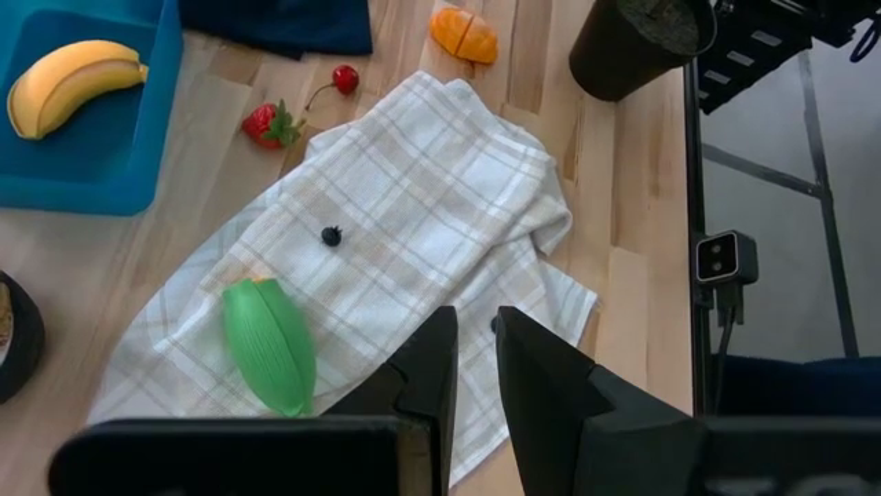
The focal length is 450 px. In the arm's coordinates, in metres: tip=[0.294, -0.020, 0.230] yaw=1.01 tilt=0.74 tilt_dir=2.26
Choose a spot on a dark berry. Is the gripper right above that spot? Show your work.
Dark berry: at (333, 236)
Going straight down, the gripper lands at: (366, 385)
Gap right in the image ≈ -0.033 m
Gap up in the image ≈ 0.102 m
Image right, in the arm's axes = (cos(yaw), sin(yaw)) = (cos(1.01), sin(1.01)) = (0.532, 0.847)
Image up, in the arm's axes = (-sin(yaw), cos(yaw)) = (-0.847, 0.532)
Move = gap right × image right + gap up × image up = -0.033 × (0.532, 0.847) + 0.102 × (-0.847, 0.532) = (-0.104, 0.026) m
New position = tip + move = (0.294, -0.020) + (-0.104, 0.026) = (0.190, 0.006) m
Length of the move = √((-0.104)² + 0.026²) = 0.107 m
Lined up (within 0.02 m)? 0.107 ≥ 0.02, so no
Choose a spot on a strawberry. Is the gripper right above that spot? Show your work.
Strawberry: at (266, 124)
Going straight down, the gripper lands at: (366, 385)
Gap right in the image ≈ -0.092 m
Gap up in the image ≈ 0.190 m
Image right, in the arm's axes = (cos(yaw), sin(yaw)) = (cos(1.01), sin(1.01)) = (0.532, 0.847)
Image up, in the arm's axes = (-sin(yaw), cos(yaw)) = (-0.847, 0.532)
Move = gap right × image right + gap up × image up = -0.092 × (0.532, 0.847) + 0.190 × (-0.847, 0.532) = (-0.210, 0.023) m
New position = tip + move = (0.294, -0.020) + (-0.210, 0.023) = (0.084, 0.003) m
Length of the move = √((-0.210)² + 0.023²) = 0.211 m
Lined up (within 0.02 m)? 0.211 ≥ 0.02, so no
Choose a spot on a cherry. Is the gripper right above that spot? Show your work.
Cherry: at (346, 79)
Going straight down, the gripper lands at: (366, 385)
Gap right in the image ≈ -0.036 m
Gap up in the image ≈ 0.254 m
Image right, in the arm's axes = (cos(yaw), sin(yaw)) = (cos(1.01), sin(1.01)) = (0.532, 0.847)
Image up, in the arm's axes = (-sin(yaw), cos(yaw)) = (-0.847, 0.532)
Move = gap right × image right + gap up × image up = -0.036 × (0.532, 0.847) + 0.254 × (-0.847, 0.532) = (-0.234, 0.105) m
New position = tip + move = (0.294, -0.020) + (-0.234, 0.105) = (0.060, 0.085) m
Length of the move = √((-0.234)² + 0.105²) = 0.256 m
Lined up (within 0.02 m)? 0.256 ≥ 0.02, so no
